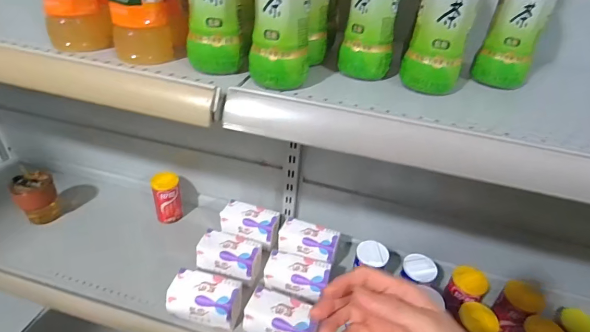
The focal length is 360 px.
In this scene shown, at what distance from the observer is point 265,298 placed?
678 mm

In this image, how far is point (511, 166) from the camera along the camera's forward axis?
0.329 meters

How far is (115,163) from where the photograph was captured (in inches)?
41.20

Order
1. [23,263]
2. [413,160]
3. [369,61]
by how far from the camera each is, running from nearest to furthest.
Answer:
1. [413,160]
2. [369,61]
3. [23,263]

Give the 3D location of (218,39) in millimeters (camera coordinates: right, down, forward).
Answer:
(-85, -140, 398)

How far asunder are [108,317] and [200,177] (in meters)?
0.393

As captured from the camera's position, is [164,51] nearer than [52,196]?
Yes

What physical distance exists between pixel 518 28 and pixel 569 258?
0.728 metres

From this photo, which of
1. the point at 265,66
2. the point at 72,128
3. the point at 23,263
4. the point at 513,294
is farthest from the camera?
the point at 23,263

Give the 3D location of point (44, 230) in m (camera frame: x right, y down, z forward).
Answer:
(-0.835, 0.216, 1.196)

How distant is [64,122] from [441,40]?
3.315 feet

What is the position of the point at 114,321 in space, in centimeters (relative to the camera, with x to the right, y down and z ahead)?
(-36.3, 31.2, 72.3)

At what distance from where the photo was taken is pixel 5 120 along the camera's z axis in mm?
1025

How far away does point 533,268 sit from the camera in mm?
926

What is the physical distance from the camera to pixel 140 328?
0.722 m

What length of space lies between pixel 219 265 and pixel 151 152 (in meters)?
0.416

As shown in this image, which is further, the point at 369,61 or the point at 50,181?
the point at 50,181

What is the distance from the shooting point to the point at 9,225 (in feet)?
3.651

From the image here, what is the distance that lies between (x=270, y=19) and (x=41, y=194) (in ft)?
2.648

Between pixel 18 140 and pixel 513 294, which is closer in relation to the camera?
pixel 513 294

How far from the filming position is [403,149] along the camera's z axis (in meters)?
0.348

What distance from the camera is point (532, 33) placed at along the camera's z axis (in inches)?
16.81

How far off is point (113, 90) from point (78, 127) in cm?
73.7
